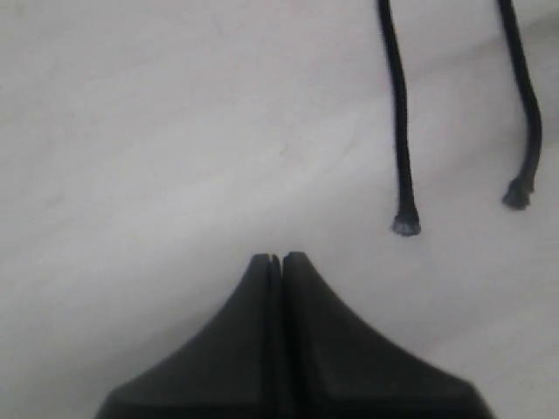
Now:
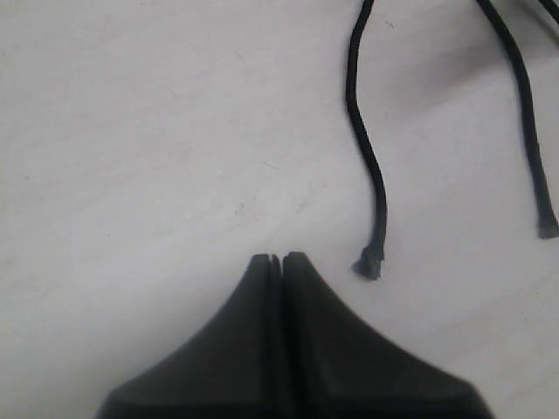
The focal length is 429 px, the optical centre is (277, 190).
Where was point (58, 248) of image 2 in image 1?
[106, 186]
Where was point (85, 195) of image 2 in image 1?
[130, 133]
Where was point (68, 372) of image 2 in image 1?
[121, 305]
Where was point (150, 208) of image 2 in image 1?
[195, 147]
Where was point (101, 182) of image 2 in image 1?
[146, 120]
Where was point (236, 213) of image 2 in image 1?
[281, 154]
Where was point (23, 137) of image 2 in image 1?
[66, 73]
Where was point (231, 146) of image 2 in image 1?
[275, 84]
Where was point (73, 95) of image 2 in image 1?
[114, 30]
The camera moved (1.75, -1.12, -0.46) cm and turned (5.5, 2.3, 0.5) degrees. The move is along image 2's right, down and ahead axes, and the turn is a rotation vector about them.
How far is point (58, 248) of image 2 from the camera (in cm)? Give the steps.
Match in image 1: (106, 186)
Lens distortion: small
Corrected for the turn = (106, 186) rotated by (-5.5, -2.3, -0.5) degrees = (85, 229)
Disparity in x = 85 − 58 = 27 px
Pixels from centre = 85 − 277 = -192 px
Depth = (focal length × move right − pixels from centre × move ahead) / disparity = (429 × 1.75 − (-192) × (-0.46)) / 27 = (750.75 − 88.32) / 27 = 662.43 / 27 = 24.5 cm
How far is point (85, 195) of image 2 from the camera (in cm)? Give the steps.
Match in image 1: (130, 133)
Lens distortion: small
Corrected for the turn = (130, 133) rotated by (-5.5, -2.3, -0.5) degrees = (111, 175)
Disparity in x = 111 − 85 = 26 px
Pixels from centre = 111 − 277 = -166 px
Depth = (focal length × move right − pixels from centre × move ahead) / disparity = (429 × 1.75 − (-166) × (-0.46)) / 26 = (750.75 − 76.36) / 26 = 674.39 / 26 = 25.9 cm
